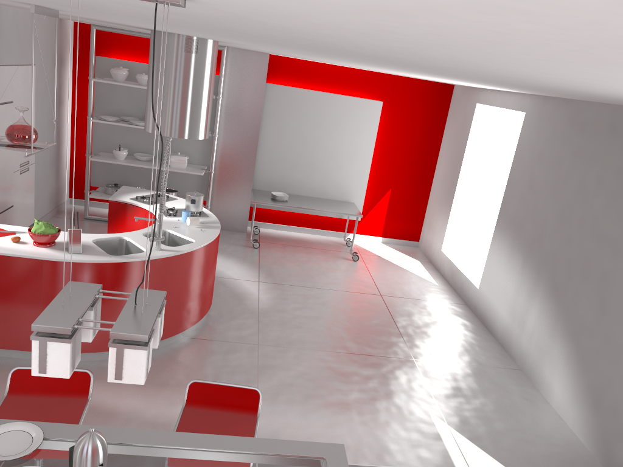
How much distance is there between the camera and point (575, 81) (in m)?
2.19

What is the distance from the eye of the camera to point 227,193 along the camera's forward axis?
792cm

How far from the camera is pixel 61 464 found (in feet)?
6.36

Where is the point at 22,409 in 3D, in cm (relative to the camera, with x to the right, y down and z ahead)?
(-137, 84, 256)

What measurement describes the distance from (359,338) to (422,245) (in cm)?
356

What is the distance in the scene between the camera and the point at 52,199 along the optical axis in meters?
7.40

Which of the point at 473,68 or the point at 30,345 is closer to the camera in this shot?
the point at 473,68

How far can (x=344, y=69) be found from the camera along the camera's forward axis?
7886 millimetres

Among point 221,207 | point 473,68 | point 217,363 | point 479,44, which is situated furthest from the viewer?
point 221,207

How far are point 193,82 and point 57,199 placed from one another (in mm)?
3643

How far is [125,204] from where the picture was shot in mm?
5647

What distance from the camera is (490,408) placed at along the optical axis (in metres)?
4.57

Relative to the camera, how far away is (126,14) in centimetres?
275

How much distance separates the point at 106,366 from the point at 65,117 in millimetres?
4569

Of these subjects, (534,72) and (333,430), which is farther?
(333,430)

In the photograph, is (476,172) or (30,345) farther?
(476,172)

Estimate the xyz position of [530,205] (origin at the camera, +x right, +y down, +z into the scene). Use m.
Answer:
(2.25, -0.28, 5.54)

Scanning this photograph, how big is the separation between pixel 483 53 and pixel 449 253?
21.0 ft

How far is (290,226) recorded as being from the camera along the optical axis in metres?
8.52

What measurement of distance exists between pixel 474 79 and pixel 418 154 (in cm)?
423

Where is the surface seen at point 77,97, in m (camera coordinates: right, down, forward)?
(-3.33, -1.94, 7.68)

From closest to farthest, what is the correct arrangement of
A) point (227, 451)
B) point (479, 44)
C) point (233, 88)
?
point (479, 44) → point (227, 451) → point (233, 88)

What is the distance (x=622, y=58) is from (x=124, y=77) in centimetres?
685
